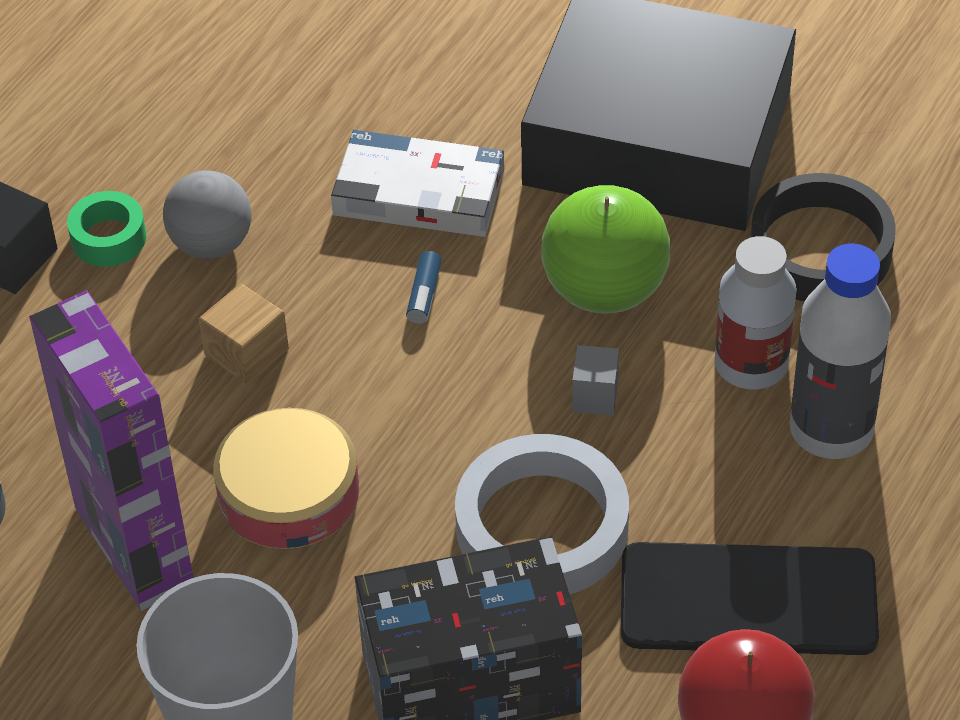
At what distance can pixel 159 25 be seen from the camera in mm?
1851

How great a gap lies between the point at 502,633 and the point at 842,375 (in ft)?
0.870

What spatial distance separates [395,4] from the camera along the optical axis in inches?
73.19

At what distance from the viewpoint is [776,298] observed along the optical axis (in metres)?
1.577

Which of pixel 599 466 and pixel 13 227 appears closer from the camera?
pixel 599 466

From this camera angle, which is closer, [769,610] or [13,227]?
[769,610]

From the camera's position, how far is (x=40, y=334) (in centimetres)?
144.1

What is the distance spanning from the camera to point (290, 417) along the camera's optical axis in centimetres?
158.3

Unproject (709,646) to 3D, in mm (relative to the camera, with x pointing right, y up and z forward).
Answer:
(126, -157, 1444)

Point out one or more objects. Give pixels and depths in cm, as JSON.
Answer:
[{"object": "battery", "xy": [423, 287], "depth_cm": 167.3}, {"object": "bottle", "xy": [755, 316], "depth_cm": 158.0}]

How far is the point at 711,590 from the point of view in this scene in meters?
1.529

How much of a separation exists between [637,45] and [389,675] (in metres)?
0.522

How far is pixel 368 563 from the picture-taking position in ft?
5.108

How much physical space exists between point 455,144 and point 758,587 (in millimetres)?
390

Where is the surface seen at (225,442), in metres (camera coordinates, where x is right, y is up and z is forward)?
(-0.152, -0.049, 1.572)

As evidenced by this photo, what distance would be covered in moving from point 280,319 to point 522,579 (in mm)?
277

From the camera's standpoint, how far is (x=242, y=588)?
142.0cm
